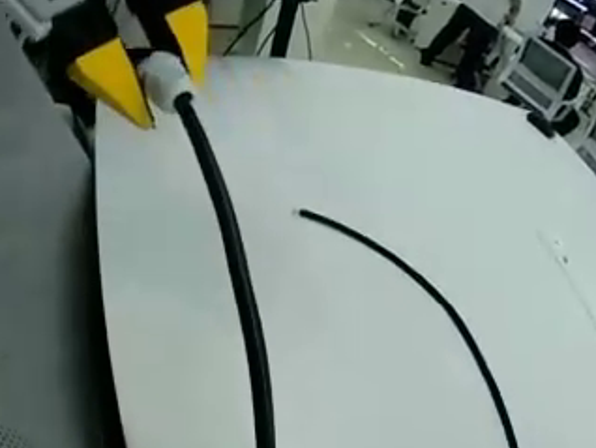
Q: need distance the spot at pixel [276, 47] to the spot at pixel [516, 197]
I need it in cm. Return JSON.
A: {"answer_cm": 56.4}
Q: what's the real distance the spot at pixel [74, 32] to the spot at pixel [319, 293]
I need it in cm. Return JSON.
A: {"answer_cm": 26.4}
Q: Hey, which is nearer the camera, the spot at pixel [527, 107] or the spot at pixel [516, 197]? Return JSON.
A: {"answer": "spot at pixel [516, 197]"}
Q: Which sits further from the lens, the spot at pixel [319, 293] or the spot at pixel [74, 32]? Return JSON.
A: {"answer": "spot at pixel [319, 293]"}
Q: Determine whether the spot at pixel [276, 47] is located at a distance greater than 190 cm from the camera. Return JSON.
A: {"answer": false}
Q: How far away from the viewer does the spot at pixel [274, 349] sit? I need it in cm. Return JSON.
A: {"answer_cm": 27.8}
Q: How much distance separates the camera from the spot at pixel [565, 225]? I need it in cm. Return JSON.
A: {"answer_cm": 57.8}
